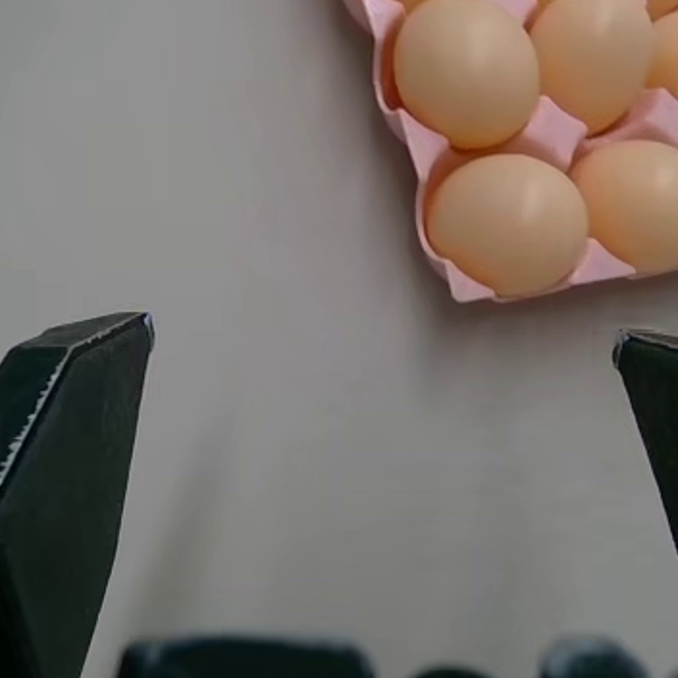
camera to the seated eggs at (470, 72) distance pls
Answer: 210 millimeters
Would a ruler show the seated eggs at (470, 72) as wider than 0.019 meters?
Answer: yes
